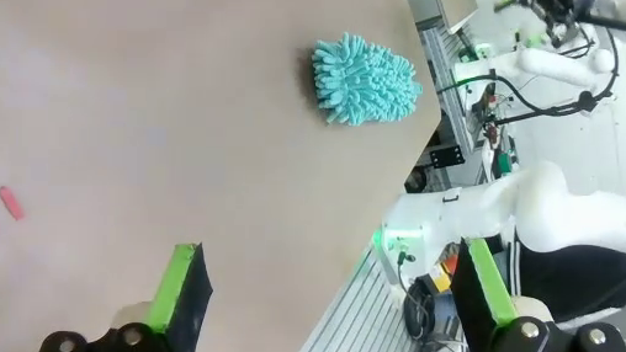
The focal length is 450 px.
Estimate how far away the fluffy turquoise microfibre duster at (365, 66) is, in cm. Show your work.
Real size ≈ 11.4 cm
Endpoints: (362, 38), (372, 120)
Apparent size = sqrt((372 - 362)^2 + (120 - 38)^2) = 83 px
Depth = focal length * real size / apparent size = 450 * 11.4 / 83 = 61.8 cm
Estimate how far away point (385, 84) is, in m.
0.619
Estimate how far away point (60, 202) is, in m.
0.244
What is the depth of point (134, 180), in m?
0.298
